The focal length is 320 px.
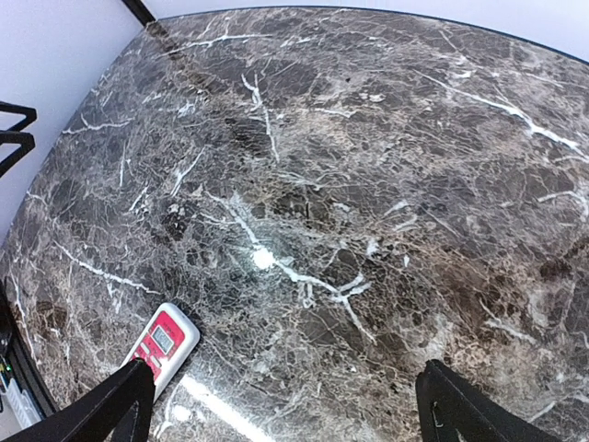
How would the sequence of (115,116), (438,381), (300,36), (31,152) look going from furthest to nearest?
(31,152) > (115,116) > (300,36) > (438,381)

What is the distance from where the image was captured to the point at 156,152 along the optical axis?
0.40m

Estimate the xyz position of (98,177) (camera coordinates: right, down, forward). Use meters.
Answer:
(-0.298, -0.071, 0.438)

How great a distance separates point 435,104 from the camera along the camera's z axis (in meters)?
0.28

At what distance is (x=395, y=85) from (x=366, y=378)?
0.954 feet

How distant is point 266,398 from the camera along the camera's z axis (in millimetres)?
236

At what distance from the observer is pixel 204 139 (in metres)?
0.37

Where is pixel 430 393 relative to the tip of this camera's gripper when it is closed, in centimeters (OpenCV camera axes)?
(4.6, 0.3, -0.9)

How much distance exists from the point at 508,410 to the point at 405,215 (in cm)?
18.4

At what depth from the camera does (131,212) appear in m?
0.38

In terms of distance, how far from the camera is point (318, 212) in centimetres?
28.4

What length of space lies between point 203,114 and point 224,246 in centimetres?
19.5

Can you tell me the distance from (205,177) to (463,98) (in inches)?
11.62

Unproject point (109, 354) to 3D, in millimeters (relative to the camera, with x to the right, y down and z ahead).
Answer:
(-205, 155, 306)

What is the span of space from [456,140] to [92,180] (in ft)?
1.66

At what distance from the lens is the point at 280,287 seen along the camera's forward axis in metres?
0.27

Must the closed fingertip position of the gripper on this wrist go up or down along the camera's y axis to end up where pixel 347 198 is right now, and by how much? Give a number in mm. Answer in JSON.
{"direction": "up", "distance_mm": 73}

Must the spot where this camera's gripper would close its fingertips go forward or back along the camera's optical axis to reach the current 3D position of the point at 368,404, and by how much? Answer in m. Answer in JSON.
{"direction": "forward", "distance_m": 0.115}

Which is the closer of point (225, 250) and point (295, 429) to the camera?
point (295, 429)

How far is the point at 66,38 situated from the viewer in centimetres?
53.2

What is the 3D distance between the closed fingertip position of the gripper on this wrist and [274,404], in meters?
0.17

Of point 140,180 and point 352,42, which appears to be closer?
point 352,42

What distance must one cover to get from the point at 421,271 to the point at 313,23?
1.230 feet

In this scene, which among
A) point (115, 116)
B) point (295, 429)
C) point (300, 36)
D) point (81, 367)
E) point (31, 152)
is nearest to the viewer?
point (295, 429)

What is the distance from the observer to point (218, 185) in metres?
0.34

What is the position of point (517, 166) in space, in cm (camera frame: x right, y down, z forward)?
(21.2, -5.1, 23.2)

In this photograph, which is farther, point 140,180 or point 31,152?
point 31,152
